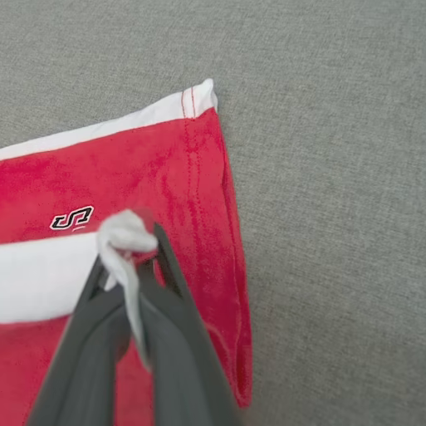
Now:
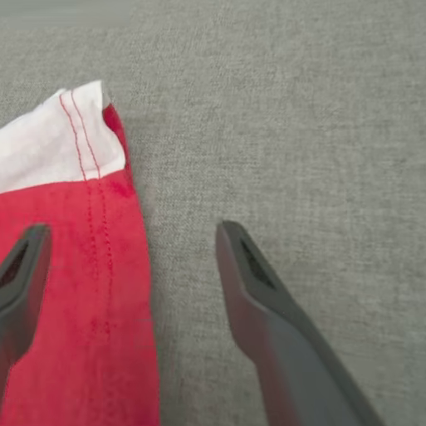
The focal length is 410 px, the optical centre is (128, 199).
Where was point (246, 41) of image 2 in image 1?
[367, 60]
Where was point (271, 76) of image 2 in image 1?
[382, 97]
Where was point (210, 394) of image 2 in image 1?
[289, 321]
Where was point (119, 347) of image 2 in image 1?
[232, 280]
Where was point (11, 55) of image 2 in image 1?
[155, 26]
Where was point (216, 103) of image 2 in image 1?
[331, 111]
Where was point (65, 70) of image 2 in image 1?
[204, 52]
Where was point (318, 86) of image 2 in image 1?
[419, 115]
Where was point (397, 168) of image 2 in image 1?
out of view
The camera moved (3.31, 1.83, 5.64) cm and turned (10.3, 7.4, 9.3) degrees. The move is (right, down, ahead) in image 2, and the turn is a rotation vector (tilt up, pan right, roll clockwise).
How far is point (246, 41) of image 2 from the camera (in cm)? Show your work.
Same point in image 1: (367, 60)
Lens distortion: small
With the camera's turn undone = (367, 60) rotated by (-10.3, -7.4, -9.3) degrees = (275, 115)
Disparity in y = 115 − 41 = 74 px
Pixels from centre = 115 − 199 = -84 px
Depth = (focal length × move down − pixels from centre × move ahead) / disparity = (410 × 1.83 − (-84) × 5.64) / 74 = (750.3 − (-473.76)) / 74 = 1224.06 / 74 = 16.5 cm
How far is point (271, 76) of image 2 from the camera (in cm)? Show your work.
Same point in image 1: (382, 97)
Lens distortion: small
With the camera's turn undone = (382, 97) rotated by (-10.3, -7.4, -9.3) degrees = (295, 145)
Disparity in y = 145 − 76 = 69 px
Pixels from centre = 145 − 199 = -54 px
Depth = (focal length × move down − pixels from centre × move ahead) / disparity = (410 × 1.83 − (-54) × 5.64) / 69 = (750.3 − (-304.56)) / 69 = 1054.86 / 69 = 15.3 cm
